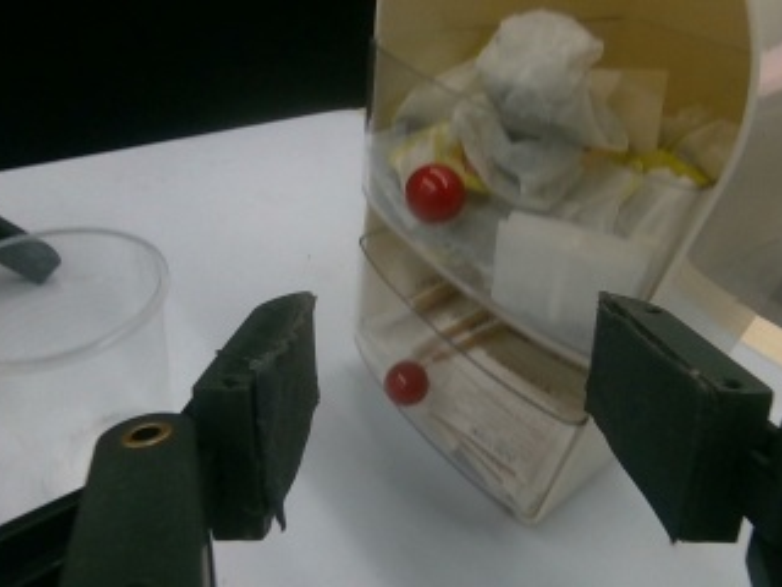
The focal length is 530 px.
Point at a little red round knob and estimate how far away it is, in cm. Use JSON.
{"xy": [406, 382], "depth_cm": 19.9}
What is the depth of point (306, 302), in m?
0.104
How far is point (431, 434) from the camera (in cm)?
22.7
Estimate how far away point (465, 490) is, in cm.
23.4
